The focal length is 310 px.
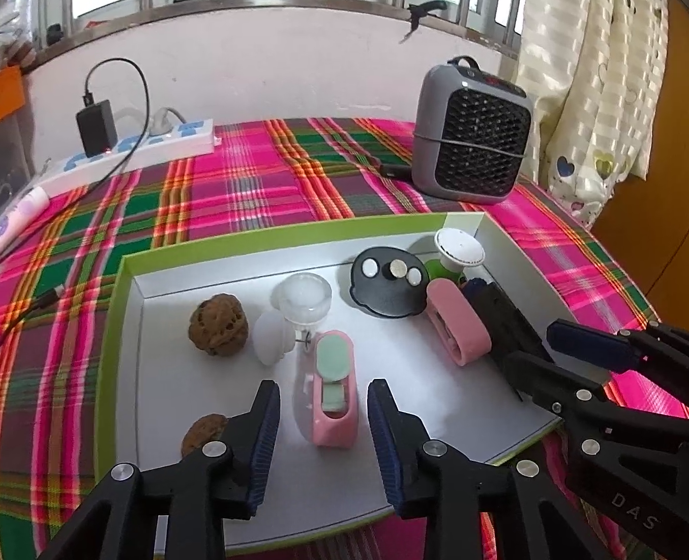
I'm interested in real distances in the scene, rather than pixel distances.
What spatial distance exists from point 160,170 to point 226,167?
0.263 ft

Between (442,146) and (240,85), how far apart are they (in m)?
0.359

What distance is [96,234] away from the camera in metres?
0.205

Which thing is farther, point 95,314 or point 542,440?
point 95,314

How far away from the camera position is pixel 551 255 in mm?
258

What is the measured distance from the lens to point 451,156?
25.0cm

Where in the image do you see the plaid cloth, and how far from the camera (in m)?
(247,187), 0.262 m

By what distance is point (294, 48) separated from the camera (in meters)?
0.398

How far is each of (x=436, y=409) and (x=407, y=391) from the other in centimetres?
1.7

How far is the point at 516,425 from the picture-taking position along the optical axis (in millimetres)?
134

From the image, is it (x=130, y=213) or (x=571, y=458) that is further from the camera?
(x=130, y=213)

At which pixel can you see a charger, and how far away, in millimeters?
(96, 128), 252 millimeters

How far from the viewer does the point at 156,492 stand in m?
0.054

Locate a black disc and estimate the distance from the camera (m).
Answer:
[388, 282], 0.173 m

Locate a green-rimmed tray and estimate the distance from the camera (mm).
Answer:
(117,350), 112 mm

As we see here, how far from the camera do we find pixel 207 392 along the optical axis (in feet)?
0.425

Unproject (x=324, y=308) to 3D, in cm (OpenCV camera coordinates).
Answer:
(-1.0, 1.4, 15.8)

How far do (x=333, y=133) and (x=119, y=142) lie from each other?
289 millimetres

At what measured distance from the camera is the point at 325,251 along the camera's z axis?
7.38 inches

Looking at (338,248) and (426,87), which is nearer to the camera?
(338,248)

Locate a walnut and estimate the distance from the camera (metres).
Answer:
[217,323], 0.131 metres

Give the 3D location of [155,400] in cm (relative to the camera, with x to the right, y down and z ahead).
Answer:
(-8.9, 5.6, 12.1)

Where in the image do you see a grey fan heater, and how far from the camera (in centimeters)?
(473, 137), 23.8 centimeters
